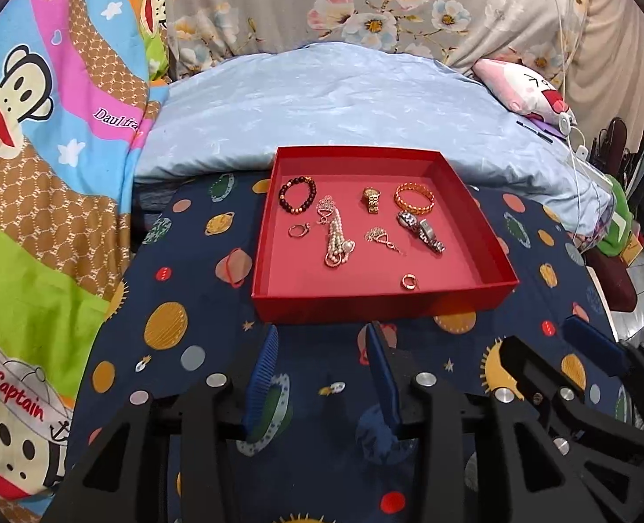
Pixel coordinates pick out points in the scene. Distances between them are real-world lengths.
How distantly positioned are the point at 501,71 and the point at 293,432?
1211 millimetres

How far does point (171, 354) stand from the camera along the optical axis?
214 mm

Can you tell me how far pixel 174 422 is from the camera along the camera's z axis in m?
0.062

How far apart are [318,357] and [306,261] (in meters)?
0.105

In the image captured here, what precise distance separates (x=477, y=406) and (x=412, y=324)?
0.575 feet

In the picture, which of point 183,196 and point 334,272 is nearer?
point 334,272

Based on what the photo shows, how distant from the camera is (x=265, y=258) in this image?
25.9 centimetres

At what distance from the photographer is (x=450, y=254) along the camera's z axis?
29.3cm

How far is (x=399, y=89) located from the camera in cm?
61.8

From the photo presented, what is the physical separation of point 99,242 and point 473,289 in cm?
45.9

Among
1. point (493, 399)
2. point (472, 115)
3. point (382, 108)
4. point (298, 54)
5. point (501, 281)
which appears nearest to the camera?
point (493, 399)

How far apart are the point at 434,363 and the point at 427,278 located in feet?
0.312

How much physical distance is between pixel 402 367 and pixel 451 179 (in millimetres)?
323

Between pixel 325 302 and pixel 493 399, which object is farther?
pixel 325 302

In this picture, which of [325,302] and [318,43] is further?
[318,43]

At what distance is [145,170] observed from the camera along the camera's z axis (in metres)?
0.354

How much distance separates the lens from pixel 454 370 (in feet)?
0.680

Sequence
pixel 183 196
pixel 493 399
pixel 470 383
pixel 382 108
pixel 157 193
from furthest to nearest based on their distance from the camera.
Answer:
1. pixel 382 108
2. pixel 157 193
3. pixel 183 196
4. pixel 470 383
5. pixel 493 399

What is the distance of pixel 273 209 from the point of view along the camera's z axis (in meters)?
0.307

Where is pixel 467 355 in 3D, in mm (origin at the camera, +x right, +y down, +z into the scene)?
(135, 87, 215)

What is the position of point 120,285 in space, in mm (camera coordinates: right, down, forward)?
(-247, 30, 264)

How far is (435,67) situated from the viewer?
83.1 cm

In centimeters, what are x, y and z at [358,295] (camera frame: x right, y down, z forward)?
(2.7, 2.5, 20.1)
